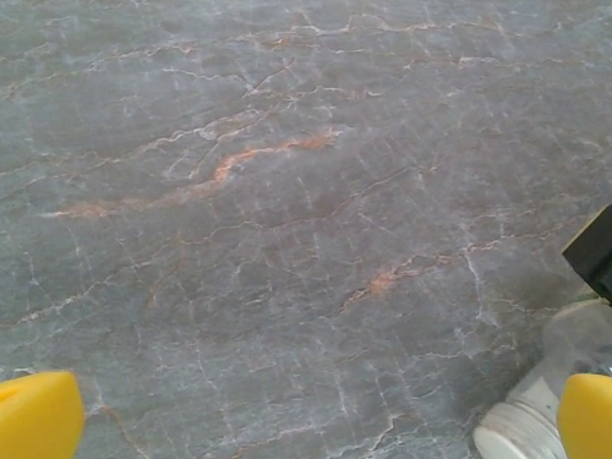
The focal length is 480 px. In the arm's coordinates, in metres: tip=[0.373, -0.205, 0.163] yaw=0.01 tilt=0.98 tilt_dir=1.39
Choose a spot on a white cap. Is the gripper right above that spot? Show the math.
White cap: pixel (517, 441)
Going straight down, the gripper lands at: (235, 446)
Error right in the picture ≈ 0.119 m
Error up in the picture ≈ 0.001 m
Picture right, in the arm's axes = (cos(yaw), sin(yaw)) = (cos(0.01), sin(0.01)) = (1.000, 0.010)
Picture up, in the arm's axes = (-sin(yaw), cos(yaw)) = (-0.010, 1.000)
Move = error right × picture right + error up × picture up = 0.119 × (1.000, 0.010) + 0.001 × (-0.010, 1.000) = (0.119, 0.002) m
Goal = tip + move = (0.373, -0.205) + (0.119, 0.002) = (0.492, -0.203) m
Distance to move = √(0.119² + 0.002²) = 0.119 m
Lined up (within 0.02 m)? 0.119 ≥ 0.02, so no
